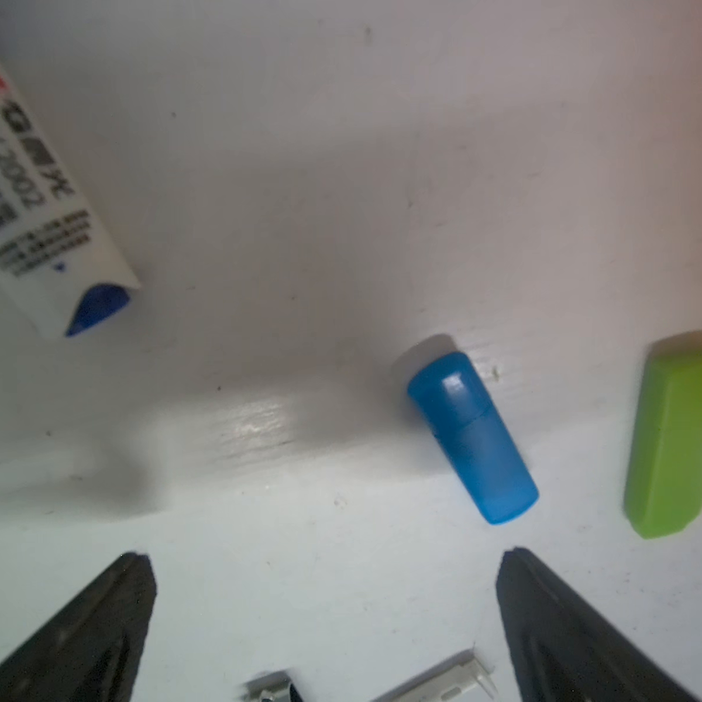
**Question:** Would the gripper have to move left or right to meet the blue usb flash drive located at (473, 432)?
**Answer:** Right

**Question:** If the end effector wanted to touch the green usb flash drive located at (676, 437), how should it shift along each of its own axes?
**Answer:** Right 9.3 cm, up 2.0 cm, forward 2.2 cm

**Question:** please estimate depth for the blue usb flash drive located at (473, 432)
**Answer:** Around 9.8 cm

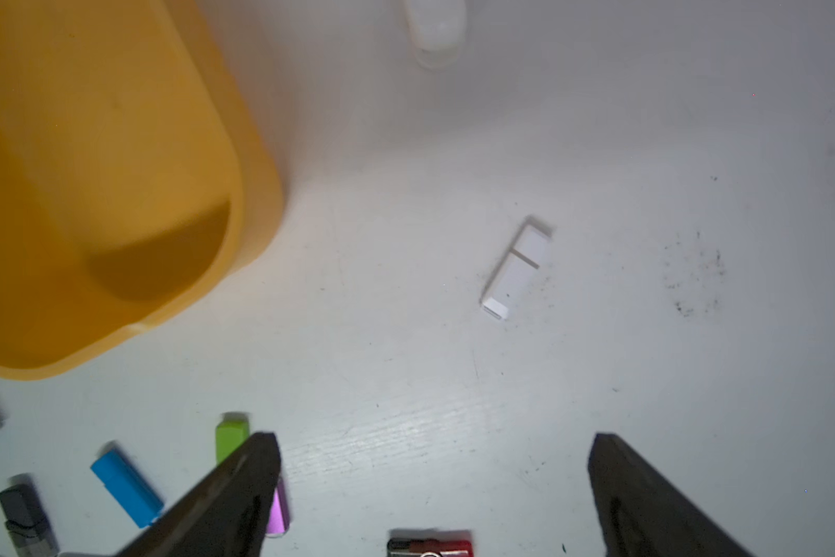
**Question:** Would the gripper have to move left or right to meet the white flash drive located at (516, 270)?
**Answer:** Right

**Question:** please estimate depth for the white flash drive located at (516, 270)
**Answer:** Around 21.1 cm

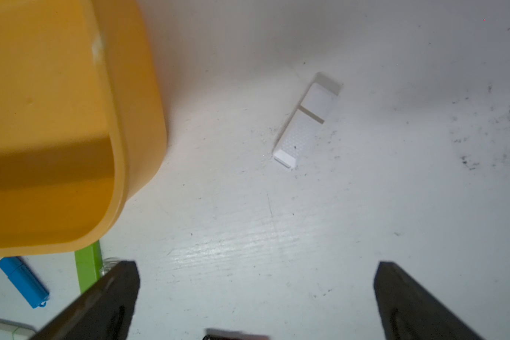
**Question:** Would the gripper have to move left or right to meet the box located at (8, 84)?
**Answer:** Left

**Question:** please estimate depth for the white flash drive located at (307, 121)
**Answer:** Around 16.0 cm

